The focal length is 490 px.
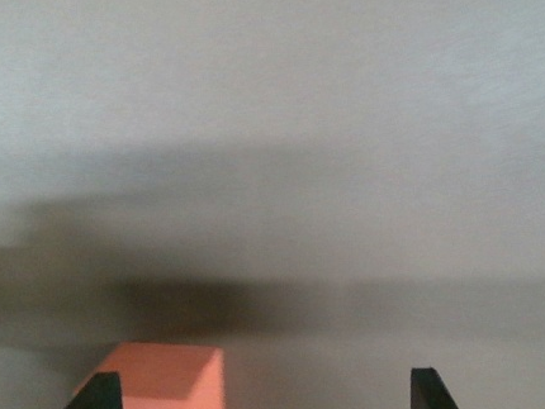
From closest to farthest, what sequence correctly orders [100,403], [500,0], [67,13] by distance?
1. [100,403]
2. [500,0]
3. [67,13]

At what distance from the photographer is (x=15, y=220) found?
0.984 ft

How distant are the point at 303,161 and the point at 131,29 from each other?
0.118 m

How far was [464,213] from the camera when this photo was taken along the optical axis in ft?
0.849

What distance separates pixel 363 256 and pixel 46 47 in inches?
8.35

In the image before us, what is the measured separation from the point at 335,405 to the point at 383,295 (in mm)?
74

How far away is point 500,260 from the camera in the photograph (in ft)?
0.853

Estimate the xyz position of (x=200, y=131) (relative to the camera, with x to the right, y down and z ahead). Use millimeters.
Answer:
(-39, -41, 273)

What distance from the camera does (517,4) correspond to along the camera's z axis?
9.34 inches

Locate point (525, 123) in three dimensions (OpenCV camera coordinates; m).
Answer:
(0.131, -0.042, 0.246)

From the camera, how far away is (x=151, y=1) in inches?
10.45

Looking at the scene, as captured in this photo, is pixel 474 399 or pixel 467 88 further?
pixel 474 399

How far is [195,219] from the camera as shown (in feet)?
0.927

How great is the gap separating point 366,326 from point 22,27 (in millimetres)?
257

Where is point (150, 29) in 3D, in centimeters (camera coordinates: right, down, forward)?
(-6.6, -9.5, 26.8)

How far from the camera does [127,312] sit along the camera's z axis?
0.299 metres

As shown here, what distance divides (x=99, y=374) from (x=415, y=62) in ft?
0.667

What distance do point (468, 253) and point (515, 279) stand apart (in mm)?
29

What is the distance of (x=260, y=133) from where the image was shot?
269mm

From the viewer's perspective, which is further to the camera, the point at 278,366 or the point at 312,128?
the point at 278,366

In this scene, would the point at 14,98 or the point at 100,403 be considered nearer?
the point at 100,403

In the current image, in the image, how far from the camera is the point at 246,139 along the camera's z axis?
27.0 centimetres

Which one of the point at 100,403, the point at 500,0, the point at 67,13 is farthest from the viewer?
the point at 67,13
